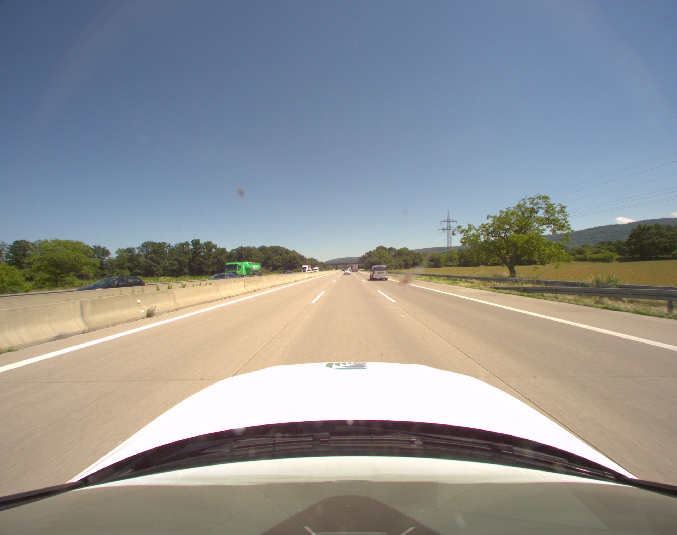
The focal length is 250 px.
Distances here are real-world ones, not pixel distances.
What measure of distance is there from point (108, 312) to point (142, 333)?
2066mm

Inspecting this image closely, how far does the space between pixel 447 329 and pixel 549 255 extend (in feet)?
99.4

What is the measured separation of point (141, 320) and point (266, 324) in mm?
4319

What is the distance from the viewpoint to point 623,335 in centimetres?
551

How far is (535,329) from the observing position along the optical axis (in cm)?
609

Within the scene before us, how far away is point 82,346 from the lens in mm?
5330

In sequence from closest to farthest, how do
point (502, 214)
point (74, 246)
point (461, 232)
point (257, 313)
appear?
point (257, 313) < point (502, 214) < point (461, 232) < point (74, 246)

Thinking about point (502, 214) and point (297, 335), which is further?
point (502, 214)

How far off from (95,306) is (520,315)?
12373mm

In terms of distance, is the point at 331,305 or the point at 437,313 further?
the point at 331,305

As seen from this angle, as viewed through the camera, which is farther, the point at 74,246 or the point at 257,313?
the point at 74,246

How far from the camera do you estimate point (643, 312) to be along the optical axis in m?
7.75

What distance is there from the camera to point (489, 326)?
253 inches

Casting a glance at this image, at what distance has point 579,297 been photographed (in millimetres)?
10592

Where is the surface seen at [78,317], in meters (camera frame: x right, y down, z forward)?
(-6.79, 1.30, 6.51)

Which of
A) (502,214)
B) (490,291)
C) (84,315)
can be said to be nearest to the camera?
(84,315)

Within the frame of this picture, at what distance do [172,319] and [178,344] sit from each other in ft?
11.2

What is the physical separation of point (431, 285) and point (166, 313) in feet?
62.6

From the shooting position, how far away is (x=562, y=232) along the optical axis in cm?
2751

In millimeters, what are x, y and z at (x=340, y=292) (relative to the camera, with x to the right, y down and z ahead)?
(-180, 1710, 16721)

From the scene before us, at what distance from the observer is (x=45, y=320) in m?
5.78

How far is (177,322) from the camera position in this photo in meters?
7.63

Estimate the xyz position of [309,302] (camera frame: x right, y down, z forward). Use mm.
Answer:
(-1564, 1678, 11727)
